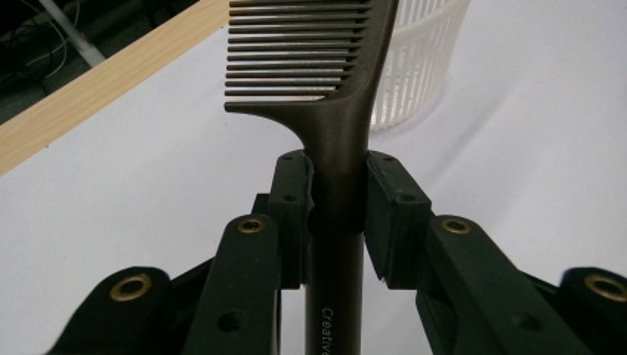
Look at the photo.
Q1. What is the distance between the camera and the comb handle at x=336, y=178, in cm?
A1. approximately 9.6 centimetres

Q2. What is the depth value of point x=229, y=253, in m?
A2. approximately 0.064 metres

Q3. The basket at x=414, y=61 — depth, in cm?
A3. approximately 19.3 centimetres

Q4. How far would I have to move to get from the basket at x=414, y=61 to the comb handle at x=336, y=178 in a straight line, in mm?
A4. approximately 131 millimetres

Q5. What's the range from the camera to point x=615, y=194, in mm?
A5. approximately 206 millimetres

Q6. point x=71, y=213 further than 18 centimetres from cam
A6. yes

